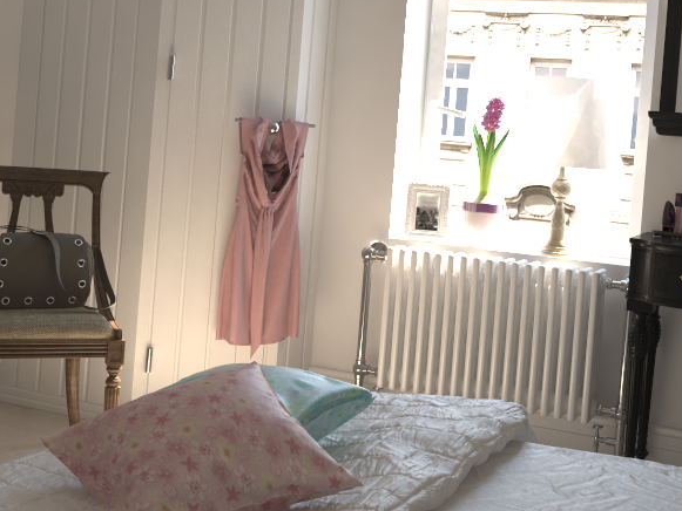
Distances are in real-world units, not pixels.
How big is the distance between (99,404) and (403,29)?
1763 millimetres

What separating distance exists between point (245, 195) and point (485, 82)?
107 centimetres

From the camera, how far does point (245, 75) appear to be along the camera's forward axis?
372cm

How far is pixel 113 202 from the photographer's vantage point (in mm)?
3730

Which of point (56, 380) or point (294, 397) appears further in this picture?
point (56, 380)

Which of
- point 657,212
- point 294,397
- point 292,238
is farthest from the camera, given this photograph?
point 292,238

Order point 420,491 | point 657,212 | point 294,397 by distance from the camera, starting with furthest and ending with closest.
1. point 657,212
2. point 294,397
3. point 420,491

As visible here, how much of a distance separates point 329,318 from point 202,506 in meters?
2.62

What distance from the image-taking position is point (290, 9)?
12.3 feet

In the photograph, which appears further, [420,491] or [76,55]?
[76,55]

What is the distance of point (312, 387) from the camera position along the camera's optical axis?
1.92m

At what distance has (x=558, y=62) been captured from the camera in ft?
12.8

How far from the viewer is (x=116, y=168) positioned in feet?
12.2

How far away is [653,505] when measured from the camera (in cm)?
182

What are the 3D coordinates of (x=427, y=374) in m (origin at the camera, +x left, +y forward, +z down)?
(-0.31, 3.79, 0.43)

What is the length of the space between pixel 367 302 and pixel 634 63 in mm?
1348

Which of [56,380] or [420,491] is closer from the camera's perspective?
[420,491]

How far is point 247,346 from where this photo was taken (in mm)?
3866

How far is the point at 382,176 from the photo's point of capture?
3981mm

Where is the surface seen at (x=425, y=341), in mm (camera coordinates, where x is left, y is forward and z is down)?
(-310, 3825, 312)

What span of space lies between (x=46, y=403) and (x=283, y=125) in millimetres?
1317

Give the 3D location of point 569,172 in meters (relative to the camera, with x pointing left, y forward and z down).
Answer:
(-0.88, 3.92, -0.32)

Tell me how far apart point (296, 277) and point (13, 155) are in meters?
1.14
